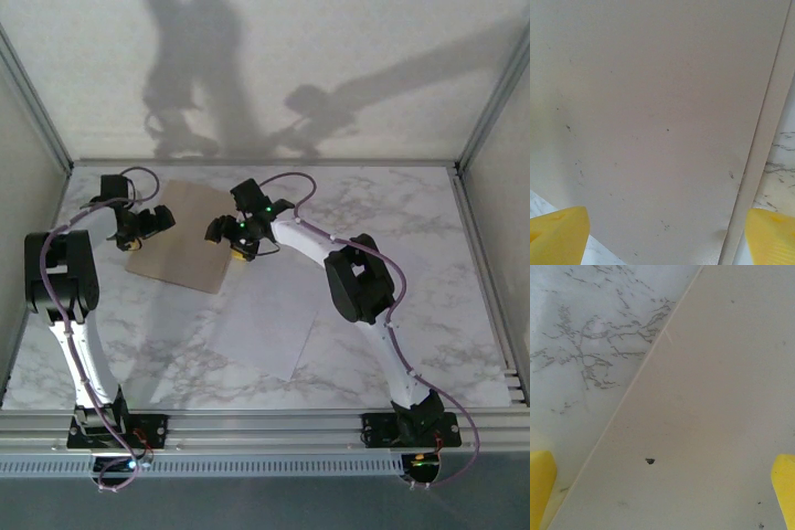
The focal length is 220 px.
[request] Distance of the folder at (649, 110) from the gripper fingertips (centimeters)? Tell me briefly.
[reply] That's about 5.5 cm.
